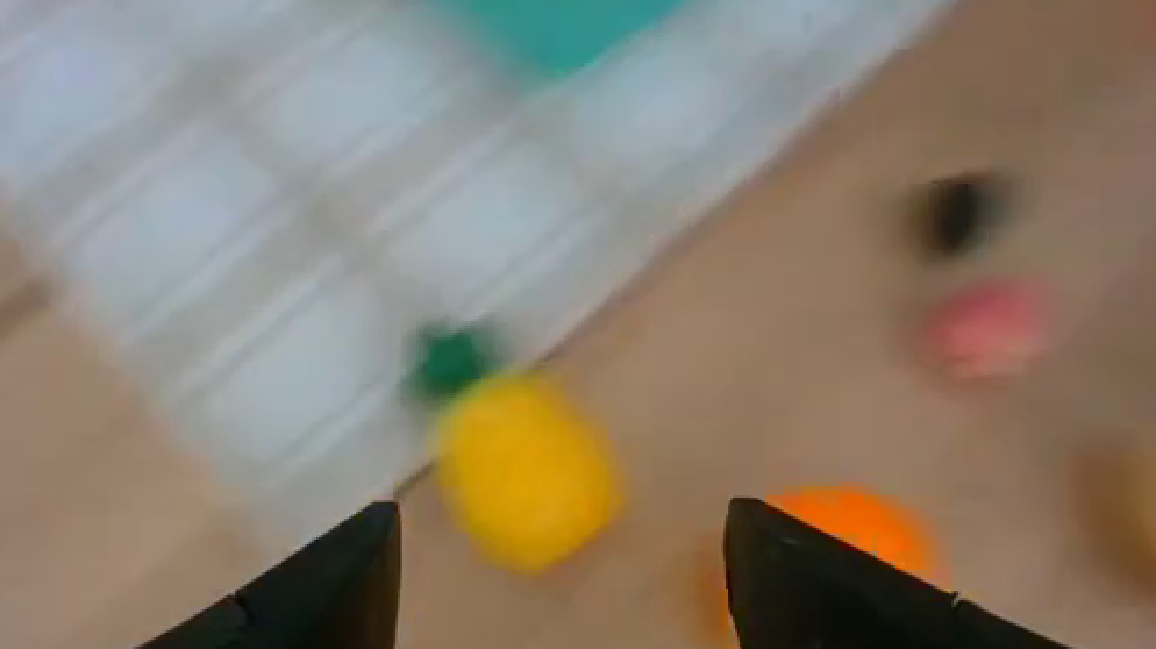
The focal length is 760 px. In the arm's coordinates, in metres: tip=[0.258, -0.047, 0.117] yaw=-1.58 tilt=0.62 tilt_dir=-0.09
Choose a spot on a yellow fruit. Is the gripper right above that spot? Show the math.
Yellow fruit: pixel (524, 468)
Going straight down, the gripper lands at: (491, 569)
Gap right in the image: about 0.008 m
Gap up in the image: about 0.025 m
Image right, in the arm's axes = (cos(yaw), sin(yaw)) = (cos(-1.58), sin(-1.58)) = (-0.009, -1.000)
Image up, in the arm's axes = (-sin(yaw), cos(yaw)) = (1.000, -0.009)
Move = gap right * image right + gap up * image up = 0.008 * (-0.009, -1.000) + 0.025 * (1.000, -0.009) = (0.025, -0.008) m
New position = tip + move = (0.258, -0.047) + (0.025, -0.008) = (0.283, -0.055) m
Length of the move = sqrt(0.025^2 + (-0.008)^2) = 0.026 m
Lined up (within 0.02 m)? 0.026 >= 0.02, so no
